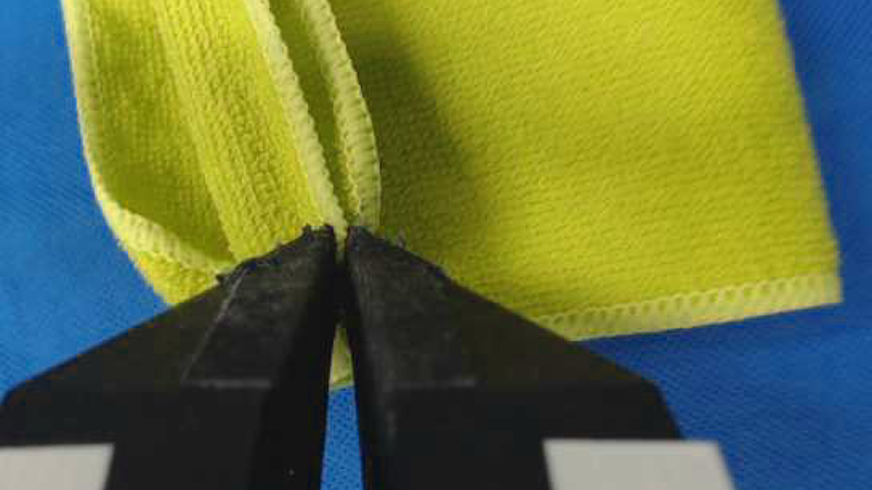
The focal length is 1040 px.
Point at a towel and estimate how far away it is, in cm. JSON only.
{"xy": [489, 40], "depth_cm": 19.7}
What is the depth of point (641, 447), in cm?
8.0
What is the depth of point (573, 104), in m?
0.192
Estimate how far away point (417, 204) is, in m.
0.192
